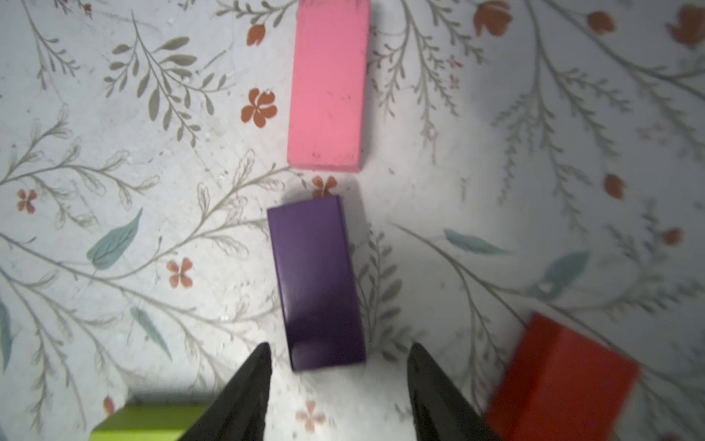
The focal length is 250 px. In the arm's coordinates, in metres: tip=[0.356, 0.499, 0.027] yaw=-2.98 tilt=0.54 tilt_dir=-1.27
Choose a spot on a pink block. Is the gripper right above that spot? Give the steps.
Pink block: at (327, 83)
Where the gripper would land: (343, 357)
Offset right in the image ≈ -0.006 m
Offset up in the image ≈ 0.096 m
Image right, in the arm's axes = (cos(yaw), sin(yaw)) = (cos(-2.98), sin(-2.98)) = (-0.987, -0.161)
Image up, in the arm's axes = (-sin(yaw), cos(yaw)) = (0.161, -0.987)
Move = offset right × image right + offset up × image up = -0.006 × (-0.987, -0.161) + 0.096 × (0.161, -0.987) = (0.021, -0.094) m
New position = tip + move = (0.356, 0.499) + (0.021, -0.094) = (0.377, 0.405) m
Distance to move = √(0.021² + (-0.094)²) = 0.096 m
Lined up (within 0.02 m)? 0.096 ≥ 0.02, so no
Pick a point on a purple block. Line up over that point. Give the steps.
Purple block: at (318, 284)
Where the gripper would land: (343, 357)
Offset right in the image ≈ -0.009 m
Offset up in the image ≈ 0.027 m
Image right, in the arm's axes = (cos(yaw), sin(yaw)) = (cos(-2.98), sin(-2.98)) = (-0.987, -0.161)
Image up, in the arm's axes = (-sin(yaw), cos(yaw)) = (0.161, -0.987)
Move = offset right × image right + offset up × image up = -0.009 × (-0.987, -0.161) + 0.027 × (0.161, -0.987) = (0.013, -0.025) m
New position = tip + move = (0.356, 0.499) + (0.013, -0.025) = (0.369, 0.474) m
Distance to move = √(0.013² + (-0.025)²) = 0.028 m
Lined up before moving (within 0.02 m)? 0.028 ≥ 0.02, so no
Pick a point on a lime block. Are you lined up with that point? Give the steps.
Lime block: at (148, 424)
Where the gripper would land: (343, 357)
Offset right in the image ≈ -0.080 m
Offset up in the image ≈ -0.030 m
Image right, in the arm's axes = (cos(yaw), sin(yaw)) = (cos(-2.98), sin(-2.98)) = (-0.987, -0.161)
Image up, in the arm's axes = (-sin(yaw), cos(yaw)) = (0.161, -0.987)
Move = offset right × image right + offset up × image up = -0.080 × (-0.987, -0.161) + (-0.030) × (0.161, -0.987) = (0.074, 0.042) m
New position = tip + move = (0.356, 0.499) + (0.074, 0.042) = (0.430, 0.541) m
Distance to move = √(0.074² + 0.042²) = 0.085 m
Lined up (within 0.02 m)? 0.085 ≥ 0.02, so no
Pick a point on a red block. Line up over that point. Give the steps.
Red block: at (561, 377)
Where the gripper would land: (343, 357)
Offset right in the image ≈ 0.075 m
Offset up in the image ≈ 0.000 m
Image right, in the arm's axes = (cos(yaw), sin(yaw)) = (cos(-2.98), sin(-2.98)) = (-0.987, -0.161)
Image up, in the arm's axes = (-sin(yaw), cos(yaw)) = (0.161, -0.987)
Move = offset right × image right + offset up × image up = 0.075 × (-0.987, -0.161) + 0.000 × (0.161, -0.987) = (-0.074, -0.012) m
New position = tip + move = (0.356, 0.499) + (-0.074, -0.012) = (0.282, 0.487) m
Distance to move = √((-0.074)² + (-0.012)²) = 0.075 m
Lined up before moving (within 0.02 m)? 0.075 ≥ 0.02, so no
